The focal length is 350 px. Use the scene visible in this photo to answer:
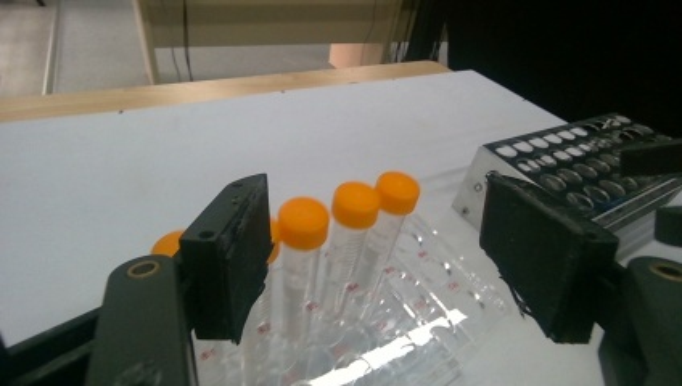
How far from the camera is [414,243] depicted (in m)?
0.204

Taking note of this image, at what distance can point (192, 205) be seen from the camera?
0.972ft

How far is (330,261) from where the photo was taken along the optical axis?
17.5 centimetres

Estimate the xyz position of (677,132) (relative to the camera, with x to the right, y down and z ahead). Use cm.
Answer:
(85.3, -15.0, 87.3)

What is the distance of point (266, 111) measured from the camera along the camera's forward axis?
0.435 m

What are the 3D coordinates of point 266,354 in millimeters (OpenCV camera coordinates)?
(-31, 68, 146)

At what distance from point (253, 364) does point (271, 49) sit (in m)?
2.566

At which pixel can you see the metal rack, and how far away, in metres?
(562, 161), 0.296 metres

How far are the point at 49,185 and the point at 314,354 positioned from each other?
0.281 metres

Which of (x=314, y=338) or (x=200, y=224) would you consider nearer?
(x=200, y=224)

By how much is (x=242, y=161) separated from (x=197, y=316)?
293mm

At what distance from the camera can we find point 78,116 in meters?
0.370

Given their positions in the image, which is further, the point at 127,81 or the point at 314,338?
the point at 127,81

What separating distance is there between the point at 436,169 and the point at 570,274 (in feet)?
1.080

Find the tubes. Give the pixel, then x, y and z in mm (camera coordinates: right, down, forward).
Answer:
[303,222], at (-14, 12, 135)

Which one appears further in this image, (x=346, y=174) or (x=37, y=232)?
(x=346, y=174)

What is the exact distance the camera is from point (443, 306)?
6.90 inches

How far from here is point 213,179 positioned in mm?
325

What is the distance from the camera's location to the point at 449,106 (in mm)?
527
